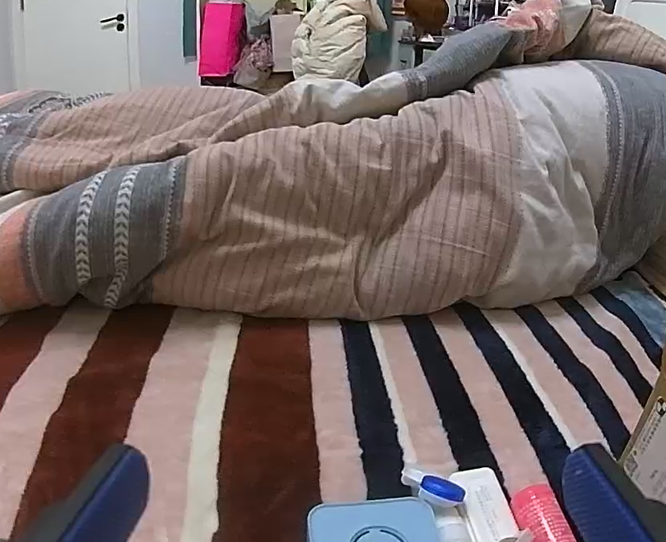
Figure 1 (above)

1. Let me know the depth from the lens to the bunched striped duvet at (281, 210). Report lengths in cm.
49.0
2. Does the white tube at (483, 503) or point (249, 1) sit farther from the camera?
point (249, 1)
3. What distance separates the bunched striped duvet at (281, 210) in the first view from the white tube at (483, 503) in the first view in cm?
32.9
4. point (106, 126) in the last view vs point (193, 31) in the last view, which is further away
point (193, 31) in the last view
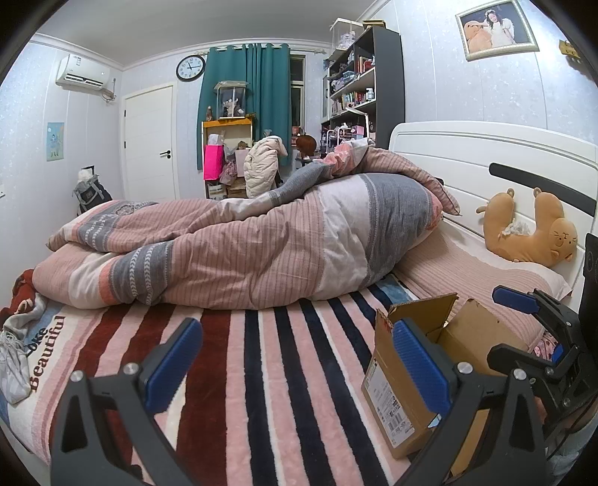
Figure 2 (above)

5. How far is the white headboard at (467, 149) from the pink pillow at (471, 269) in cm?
64.0
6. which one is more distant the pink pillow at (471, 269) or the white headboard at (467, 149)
white headboard
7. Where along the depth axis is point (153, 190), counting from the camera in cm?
266.8
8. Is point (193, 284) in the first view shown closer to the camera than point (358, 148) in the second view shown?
Yes.
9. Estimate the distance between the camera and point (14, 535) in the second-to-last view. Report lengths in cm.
25.4
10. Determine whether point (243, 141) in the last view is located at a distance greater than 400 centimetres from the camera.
No.
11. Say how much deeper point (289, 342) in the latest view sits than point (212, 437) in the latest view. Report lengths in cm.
20.6
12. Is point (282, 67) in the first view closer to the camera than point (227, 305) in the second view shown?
No.
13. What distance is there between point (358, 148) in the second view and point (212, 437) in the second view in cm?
82.5
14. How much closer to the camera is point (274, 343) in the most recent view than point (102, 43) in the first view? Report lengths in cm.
222.0
